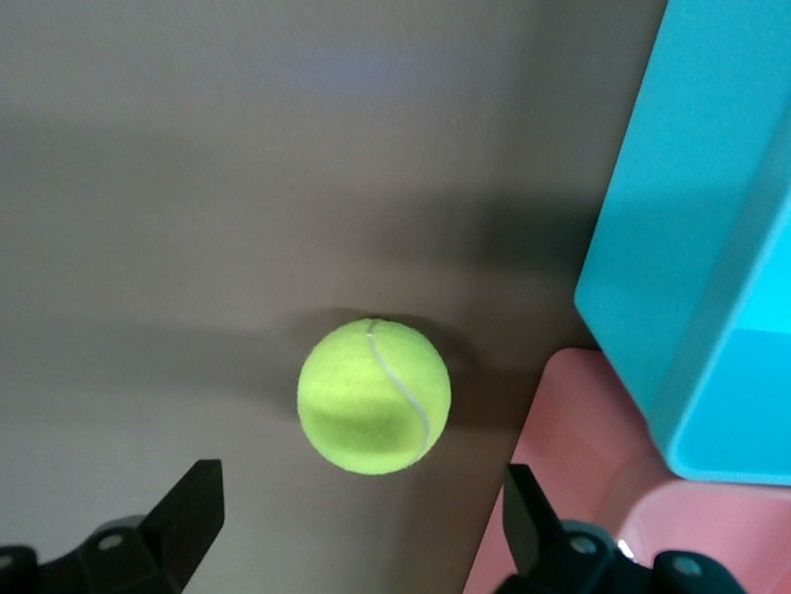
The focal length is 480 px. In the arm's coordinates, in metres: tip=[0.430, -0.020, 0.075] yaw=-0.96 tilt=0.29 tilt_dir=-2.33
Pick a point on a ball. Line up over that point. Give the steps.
Ball: pixel (375, 383)
Where the gripper would land: (366, 427)
Gap right in the image ≈ 0.005 m
Gap up in the image ≈ 0.016 m
Image right, in the arm's axes = (cos(yaw), sin(yaw)) = (cos(-0.96), sin(-0.96)) = (0.574, -0.819)
Image up, in the arm's axes = (-sin(yaw), cos(yaw)) = (0.819, 0.574)
Move = gap right * image right + gap up * image up = 0.005 * (0.574, -0.819) + 0.016 * (0.819, 0.574) = (0.016, 0.005) m
Goal = tip + move = (0.430, -0.020) + (0.016, 0.005) = (0.446, -0.015) m
Length of the move = sqrt(0.016^2 + 0.005^2) = 0.017 m
Lined up before the move (within 0.02 m)? 0.017 < 0.02, so yes
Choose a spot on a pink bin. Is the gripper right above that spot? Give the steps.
Pink bin: pixel (597, 464)
Where the gripper would land: (366, 427)
Gap right in the image ≈ 0.085 m
Gap up in the image ≈ -0.006 m
Image right, in the arm's axes = (cos(yaw), sin(yaw)) = (cos(-0.96), sin(-0.96)) = (0.574, -0.819)
Image up, in the arm's axes = (-sin(yaw), cos(yaw)) = (0.819, 0.574)
Move = gap right * image right + gap up * image up = 0.085 * (0.574, -0.819) + (-0.006) * (0.819, 0.574) = (0.044, -0.073) m
Goal = tip + move = (0.430, -0.020) + (0.044, -0.073) = (0.474, -0.093) m
Length of the move = sqrt(0.044^2 + (-0.073)^2) = 0.085 m
Lined up (within 0.02 m)? 0.085 >= 0.02, so no
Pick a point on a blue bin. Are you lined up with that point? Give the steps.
Blue bin: pixel (682, 297)
Where the gripper would land: (366, 427)
Gap right in the image ≈ 0.097 m
Gap up in the image ≈ 0.062 m
Image right, in the arm's axes = (cos(yaw), sin(yaw)) = (cos(-0.96), sin(-0.96)) = (0.574, -0.819)
Image up, in the arm's axes = (-sin(yaw), cos(yaw)) = (0.819, 0.574)
Move = gap right * image right + gap up * image up = 0.097 * (0.574, -0.819) + 0.062 * (0.819, 0.574) = (0.106, -0.044) m
Goal = tip + move = (0.430, -0.020) + (0.106, -0.044) = (0.536, -0.064) m
Length of the move = sqrt(0.106^2 + (-0.044)^2) = 0.115 m
Lined up (within 0.02 m)? 0.115 >= 0.02, so no
